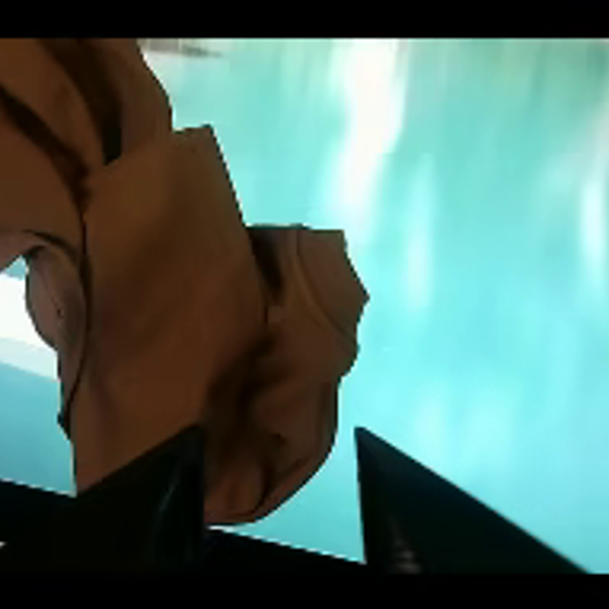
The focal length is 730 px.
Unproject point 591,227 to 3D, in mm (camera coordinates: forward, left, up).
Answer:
(433, -163, 43)

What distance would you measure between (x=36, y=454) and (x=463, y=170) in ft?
1.043

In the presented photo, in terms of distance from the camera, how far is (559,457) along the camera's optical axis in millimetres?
430

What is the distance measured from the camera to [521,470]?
1.419ft

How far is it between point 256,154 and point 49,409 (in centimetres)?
20.8

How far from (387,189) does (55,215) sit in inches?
7.53

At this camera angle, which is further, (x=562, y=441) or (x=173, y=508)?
(x=562, y=441)

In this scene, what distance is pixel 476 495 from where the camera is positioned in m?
0.434

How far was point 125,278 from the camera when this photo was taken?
15.08 inches

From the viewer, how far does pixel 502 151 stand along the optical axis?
0.437 m

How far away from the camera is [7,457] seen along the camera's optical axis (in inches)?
18.06

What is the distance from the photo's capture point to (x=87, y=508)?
11.4 cm

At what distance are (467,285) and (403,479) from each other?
0.317 meters

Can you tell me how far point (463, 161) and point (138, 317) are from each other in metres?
0.209

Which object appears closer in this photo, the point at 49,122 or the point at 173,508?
the point at 173,508

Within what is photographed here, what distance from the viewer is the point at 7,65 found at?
0.411m

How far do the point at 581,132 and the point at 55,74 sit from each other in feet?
0.989

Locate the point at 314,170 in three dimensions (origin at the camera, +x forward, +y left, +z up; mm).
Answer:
(445, -5, 80)

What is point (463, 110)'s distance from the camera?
439mm

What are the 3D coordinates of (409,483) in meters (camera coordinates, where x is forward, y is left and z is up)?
(0.131, -0.019, -0.032)

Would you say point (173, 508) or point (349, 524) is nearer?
point (173, 508)
